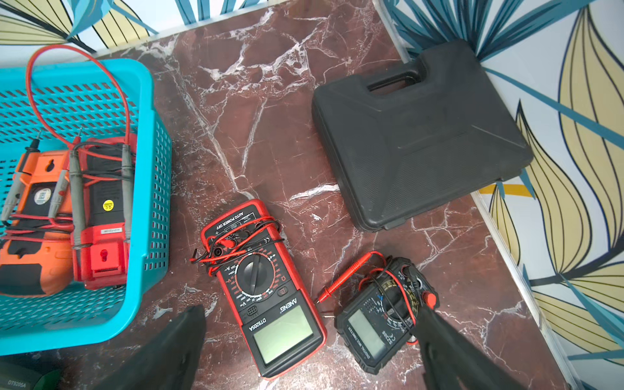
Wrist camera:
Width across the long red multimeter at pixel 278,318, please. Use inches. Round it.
~3 inches
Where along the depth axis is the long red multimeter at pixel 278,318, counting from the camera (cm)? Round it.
~26 centimetres
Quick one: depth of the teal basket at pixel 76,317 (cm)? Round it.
~21 centimetres
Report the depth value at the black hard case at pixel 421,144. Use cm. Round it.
~27 centimetres
